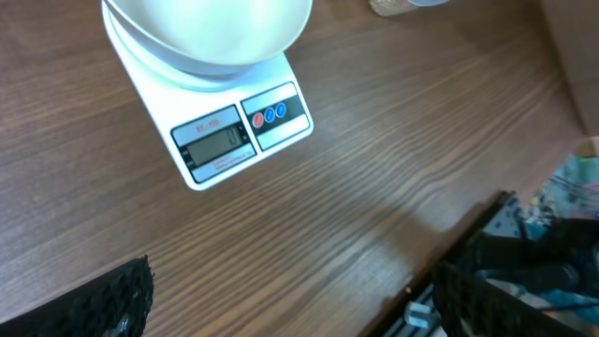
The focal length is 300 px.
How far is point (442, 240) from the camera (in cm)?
44.8
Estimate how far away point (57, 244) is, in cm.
23.8
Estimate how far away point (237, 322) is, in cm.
29.7
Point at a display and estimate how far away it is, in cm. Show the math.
Position in the image: (221, 141)
Edges: (191, 156), (239, 134)
Size in the image = sqrt((239 - 191)**2 + (156 - 134)**2) = 53 px
Actual size ~ 5.1 cm
Depth = focal length * actual size / size in the image = 300 * 5.1 / 53 = 28.9 cm
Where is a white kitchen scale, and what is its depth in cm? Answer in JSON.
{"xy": [229, 120], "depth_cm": 29.4}
